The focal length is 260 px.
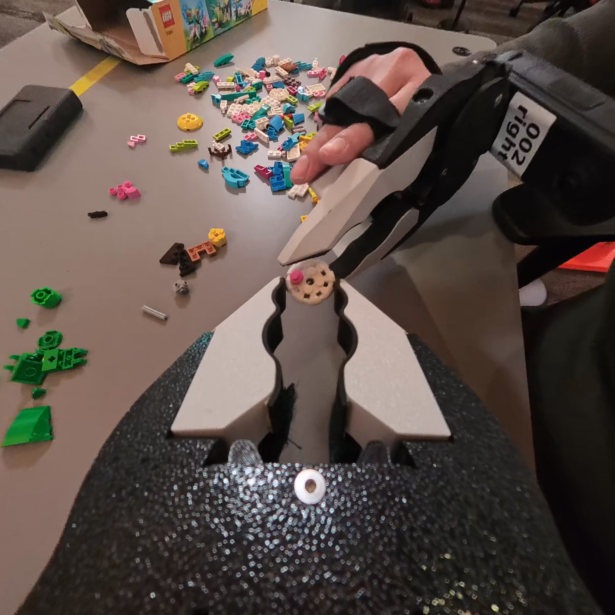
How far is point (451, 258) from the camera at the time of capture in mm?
266

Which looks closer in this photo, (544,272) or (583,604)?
(583,604)

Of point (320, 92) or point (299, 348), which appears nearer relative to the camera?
point (299, 348)

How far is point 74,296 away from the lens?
22.9 cm

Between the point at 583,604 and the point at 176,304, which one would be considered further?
the point at 176,304

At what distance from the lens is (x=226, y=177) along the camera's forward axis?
290 mm

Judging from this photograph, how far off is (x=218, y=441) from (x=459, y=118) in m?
0.18

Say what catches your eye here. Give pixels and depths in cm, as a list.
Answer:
- torn set box (159, 30): 36.7 cm
- small magenta stud (295, 277): 14.4 cm
- grey table (100, 266): 24.3 cm

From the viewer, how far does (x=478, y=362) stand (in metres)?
0.22

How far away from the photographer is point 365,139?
0.432 feet

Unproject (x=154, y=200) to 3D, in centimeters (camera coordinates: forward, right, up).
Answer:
(28.1, -16.7, 11.7)

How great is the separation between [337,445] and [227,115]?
41.5 centimetres

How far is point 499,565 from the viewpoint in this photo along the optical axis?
41mm

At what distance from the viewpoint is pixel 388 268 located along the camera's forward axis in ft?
0.84

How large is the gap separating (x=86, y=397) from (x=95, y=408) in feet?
0.04

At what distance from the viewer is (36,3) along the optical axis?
192.4cm

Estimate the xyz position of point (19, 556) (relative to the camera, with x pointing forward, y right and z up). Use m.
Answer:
(0.155, -0.173, -0.150)

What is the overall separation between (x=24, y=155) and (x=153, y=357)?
27.9 cm
